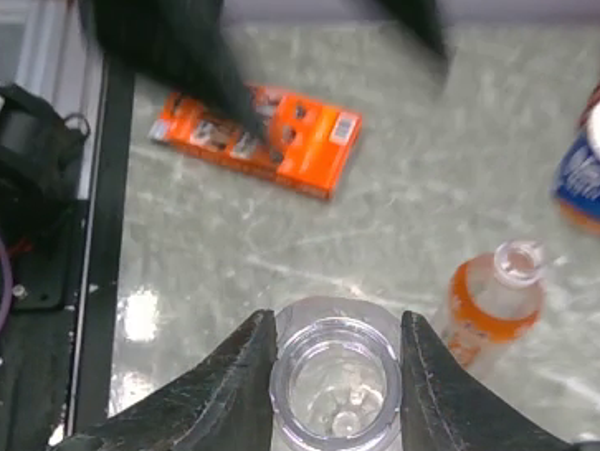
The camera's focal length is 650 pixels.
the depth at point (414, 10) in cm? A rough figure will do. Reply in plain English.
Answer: That's 27 centimetres.
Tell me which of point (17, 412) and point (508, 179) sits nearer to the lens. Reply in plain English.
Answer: I'd say point (17, 412).
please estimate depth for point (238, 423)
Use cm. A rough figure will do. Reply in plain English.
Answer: Roughly 10 centimetres.
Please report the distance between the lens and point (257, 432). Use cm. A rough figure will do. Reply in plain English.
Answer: It's 11 centimetres away.
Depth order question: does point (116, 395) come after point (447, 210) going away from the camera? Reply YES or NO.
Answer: NO
